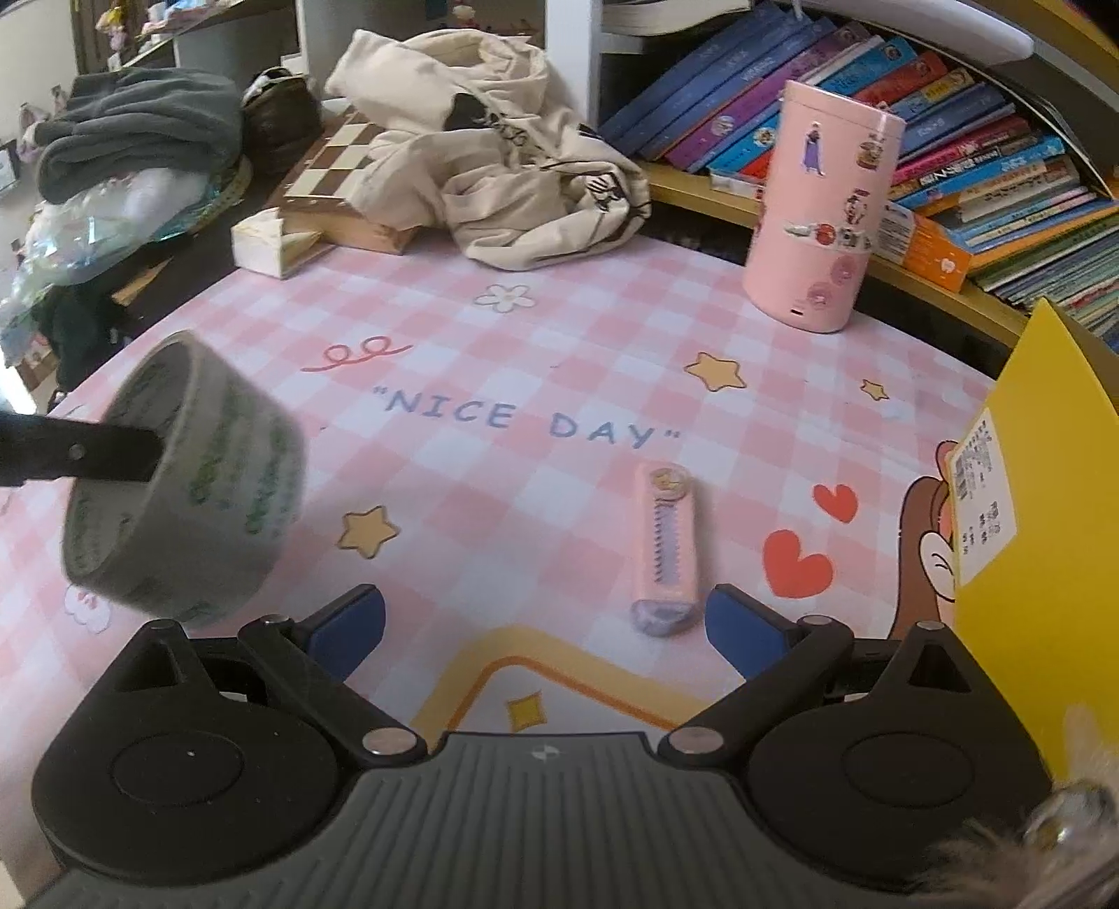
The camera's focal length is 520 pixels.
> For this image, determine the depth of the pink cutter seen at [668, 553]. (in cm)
19 centimetres
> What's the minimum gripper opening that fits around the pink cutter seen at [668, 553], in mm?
24 millimetres
